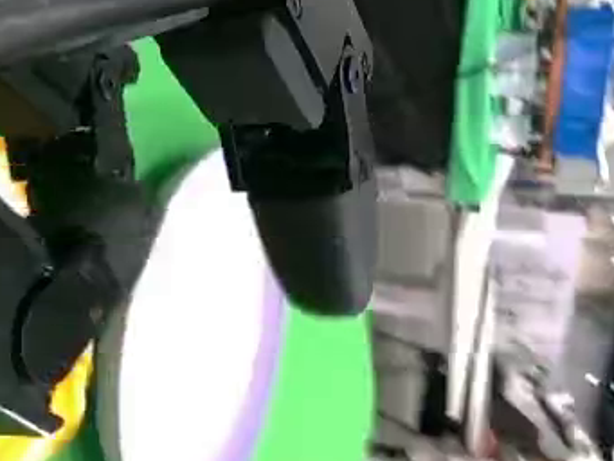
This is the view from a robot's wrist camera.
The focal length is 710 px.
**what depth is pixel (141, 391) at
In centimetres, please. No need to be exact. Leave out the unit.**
34

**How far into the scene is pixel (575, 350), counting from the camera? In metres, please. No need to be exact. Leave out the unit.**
5.91

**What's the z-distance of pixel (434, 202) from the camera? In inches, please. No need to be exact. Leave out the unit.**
49

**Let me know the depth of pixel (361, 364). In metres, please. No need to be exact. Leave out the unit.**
0.82

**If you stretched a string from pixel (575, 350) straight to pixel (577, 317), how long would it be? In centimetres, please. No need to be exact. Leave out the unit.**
27

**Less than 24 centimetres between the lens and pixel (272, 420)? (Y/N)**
N

